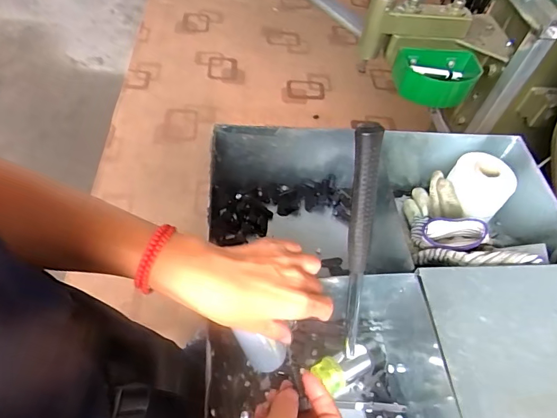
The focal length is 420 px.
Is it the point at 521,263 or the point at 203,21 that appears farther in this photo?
the point at 203,21

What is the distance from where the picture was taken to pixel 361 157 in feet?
1.088

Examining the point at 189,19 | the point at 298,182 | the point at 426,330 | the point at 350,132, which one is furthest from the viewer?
the point at 189,19

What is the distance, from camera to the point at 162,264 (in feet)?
0.969

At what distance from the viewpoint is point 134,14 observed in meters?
2.127

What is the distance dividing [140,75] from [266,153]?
1.601 meters

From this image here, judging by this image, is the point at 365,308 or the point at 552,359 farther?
the point at 365,308

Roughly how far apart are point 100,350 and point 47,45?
82.75 inches

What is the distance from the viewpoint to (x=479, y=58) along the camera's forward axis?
73.0 cm

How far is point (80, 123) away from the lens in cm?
175.4

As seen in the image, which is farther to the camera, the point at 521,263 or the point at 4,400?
the point at 521,263

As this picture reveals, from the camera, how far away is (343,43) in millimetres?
2148

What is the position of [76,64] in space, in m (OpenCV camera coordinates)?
(-0.911, -0.649, 1.892)

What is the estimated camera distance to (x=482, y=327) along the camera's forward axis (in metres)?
0.368

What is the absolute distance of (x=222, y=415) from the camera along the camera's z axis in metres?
0.402

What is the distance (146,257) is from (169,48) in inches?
76.21

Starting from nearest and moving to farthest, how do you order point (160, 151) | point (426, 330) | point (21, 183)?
point (21, 183) → point (426, 330) → point (160, 151)

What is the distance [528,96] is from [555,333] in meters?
0.527

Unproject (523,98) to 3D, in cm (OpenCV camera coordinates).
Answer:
(44.4, -19.9, 75.9)

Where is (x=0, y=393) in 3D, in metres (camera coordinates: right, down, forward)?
(-0.112, 0.074, 0.169)

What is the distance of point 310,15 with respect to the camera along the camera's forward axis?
7.422 ft

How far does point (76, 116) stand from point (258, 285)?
1.728m

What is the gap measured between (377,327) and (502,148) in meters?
0.291
